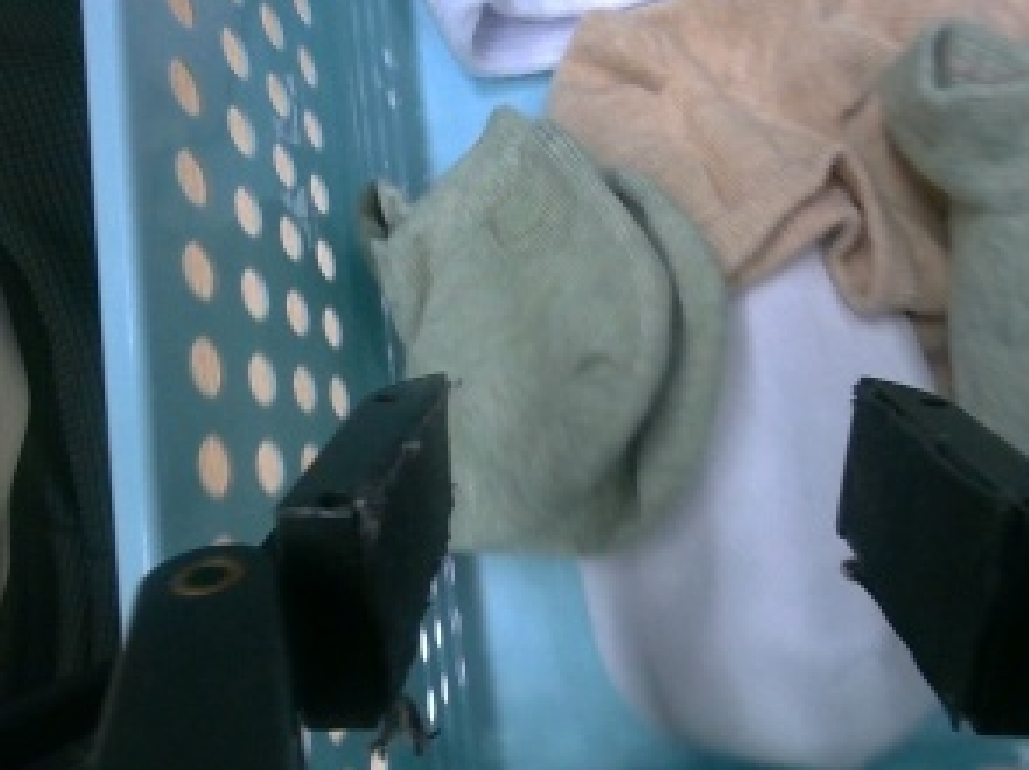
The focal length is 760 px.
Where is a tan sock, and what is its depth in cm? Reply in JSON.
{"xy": [743, 99], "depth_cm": 16.6}
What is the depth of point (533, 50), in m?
0.18
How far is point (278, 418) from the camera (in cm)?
13.3
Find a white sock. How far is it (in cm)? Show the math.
Pixel: (761, 572)
Endpoints: (752, 289), (762, 762)
Apparent span = √((762 − 752)² + (762 − 289)²) = 473 px
Physical span ≈ 9.3 cm
Distance = focal length × physical span / apparent span = 760 × 9.3 / 473 = 14.9 cm
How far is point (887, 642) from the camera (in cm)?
14.4
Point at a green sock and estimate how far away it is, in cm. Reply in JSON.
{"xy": [568, 362], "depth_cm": 13.5}
